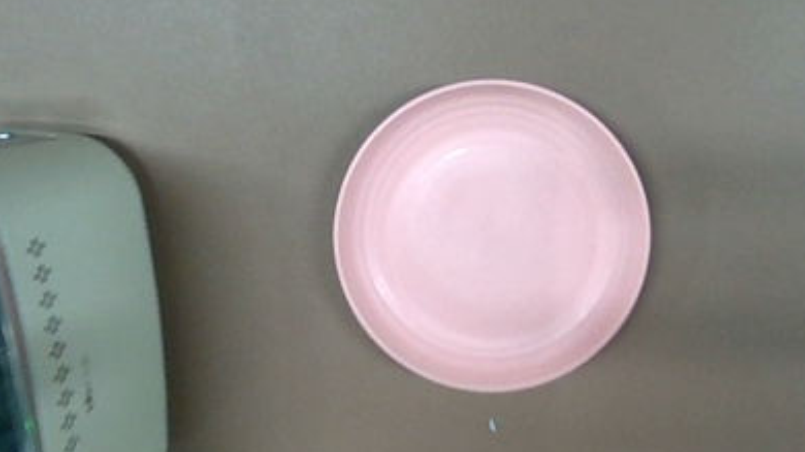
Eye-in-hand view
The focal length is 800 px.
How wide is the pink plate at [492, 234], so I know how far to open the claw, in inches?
~7.9 inches.
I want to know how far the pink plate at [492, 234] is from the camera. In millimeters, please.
~522 millimeters.
